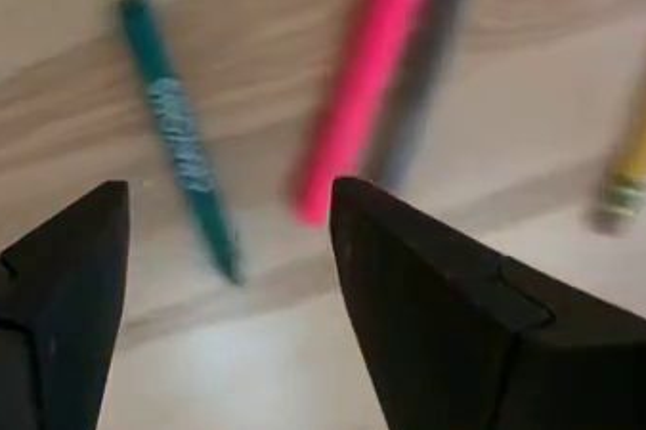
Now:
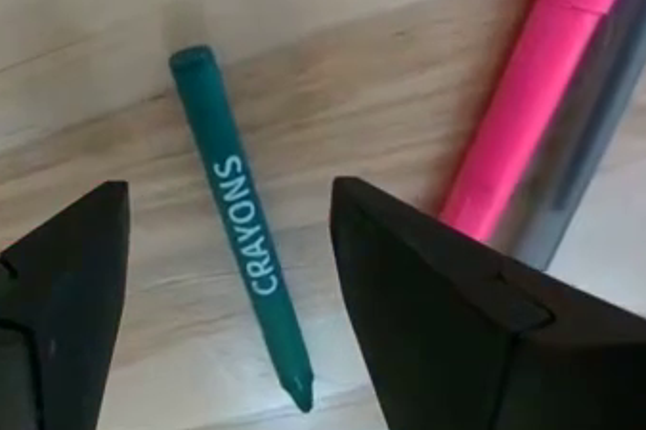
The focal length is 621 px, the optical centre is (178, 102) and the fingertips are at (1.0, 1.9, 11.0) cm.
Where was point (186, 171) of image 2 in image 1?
[129, 96]
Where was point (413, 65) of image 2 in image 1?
[301, 4]
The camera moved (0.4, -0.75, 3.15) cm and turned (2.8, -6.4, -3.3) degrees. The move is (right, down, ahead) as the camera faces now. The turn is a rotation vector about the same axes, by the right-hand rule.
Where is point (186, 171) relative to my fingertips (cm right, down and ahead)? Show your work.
In image 1: (129, 96)
Lens distortion: small
Without the rotation = (129, 96) rotated by (-2.8, 6.4, 3.3) degrees = (198, 126)
Parallax in y = 126 - 171 = -45 px
Pixels from centre = 126 - 102 = 24 px
Depth = (focal length × move down - pixels from centre × move ahead) / parallax = (621 × (-0.75) - 24 × 3.15) / (-45) = (-465.75 - 75.6) / (-45) = -541.35 / (-45) = 12.0 cm
Right of the camera = (x - centre x) × depth / focal length = (186 - 178) × 12.0 / 621 = 0.2 cm
Down from the camera = (y - centre y) × depth / focal length = (171 - 102) × 12.0 / 621 = 1.3 cm
From the fingertips = (right, down, depth) - fingertips = (0.2, 1.3, 12.0) - (1.0, 1.9, 11.0) = (-0.8, -0.6, 1.0) cm
Between the fingers? maybe
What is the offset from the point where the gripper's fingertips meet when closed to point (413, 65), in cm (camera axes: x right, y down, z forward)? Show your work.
In image 1: (301, 4)
Lens distortion: small
Without the rotation = (301, 4) rotated by (-2.8, 6.4, 3.3) degrees = (379, 42)
Parallax in x = 379 - 413 = -34 px
Pixels from centre = 379 - 178 = 201 px
Depth = (focal length × move right - pixels from centre × move ahead) / parallax = (621 × 0.4 - 201 × 3.15) / (-34) = (248.4 - 633.15) / (-34) = -384.75 / (-34) = 11.3 cm
Right of the camera = (x - centre x) × depth / focal length = (413 - 178) × 11.3 / 621 = 4.3 cm
Down from the camera = (y - centre y) × depth / focal length = (65 - 102) × 11.3 / 621 = -0.7 cm
From the fingertips = (right, down, depth) - fingertips = (4.3, -0.7, 11.3) - (1.0, 1.9, 11.0) = (3.3, -2.6, 0.3) cm
Between the fingers? no
